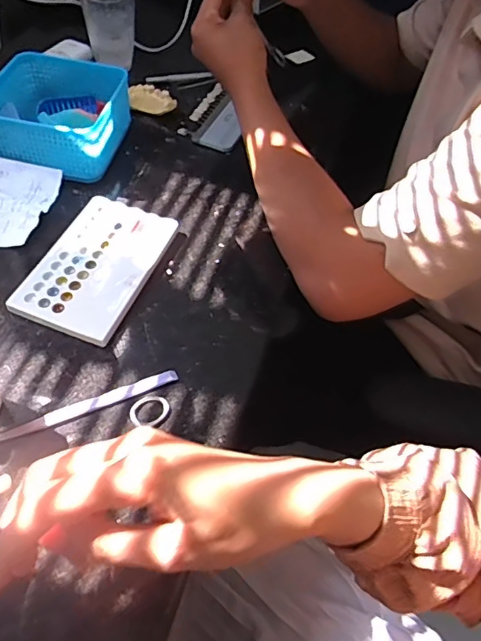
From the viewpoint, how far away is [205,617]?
0.519m

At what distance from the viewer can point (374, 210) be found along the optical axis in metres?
0.436

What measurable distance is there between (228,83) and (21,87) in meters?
0.251

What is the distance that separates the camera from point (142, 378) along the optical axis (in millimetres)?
411

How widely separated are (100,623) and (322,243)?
0.331m

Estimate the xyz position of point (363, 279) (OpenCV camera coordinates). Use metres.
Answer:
(0.105, -0.035, 0.442)

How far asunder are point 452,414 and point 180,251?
0.353 m

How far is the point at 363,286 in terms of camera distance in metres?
0.444

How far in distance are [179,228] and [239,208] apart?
2.80 inches

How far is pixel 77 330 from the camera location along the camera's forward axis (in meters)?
0.425

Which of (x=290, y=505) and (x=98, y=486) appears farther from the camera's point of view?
(x=290, y=505)

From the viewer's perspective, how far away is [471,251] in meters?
0.418

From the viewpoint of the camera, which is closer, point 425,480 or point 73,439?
point 425,480

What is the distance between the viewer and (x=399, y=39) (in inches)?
29.93

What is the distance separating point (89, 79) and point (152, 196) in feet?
0.597

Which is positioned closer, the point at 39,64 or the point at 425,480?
the point at 425,480

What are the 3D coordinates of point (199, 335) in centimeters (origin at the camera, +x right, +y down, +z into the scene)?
(-3.6, 1.3, 44.8)

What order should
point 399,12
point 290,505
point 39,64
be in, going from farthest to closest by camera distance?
point 399,12 → point 39,64 → point 290,505

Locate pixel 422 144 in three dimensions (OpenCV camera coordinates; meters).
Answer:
(0.230, -0.222, 0.655)

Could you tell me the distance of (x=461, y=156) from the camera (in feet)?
1.322

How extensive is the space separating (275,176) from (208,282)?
0.390ft

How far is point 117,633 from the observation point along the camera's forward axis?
1.023 feet

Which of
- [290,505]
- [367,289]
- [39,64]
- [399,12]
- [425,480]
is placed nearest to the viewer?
[290,505]
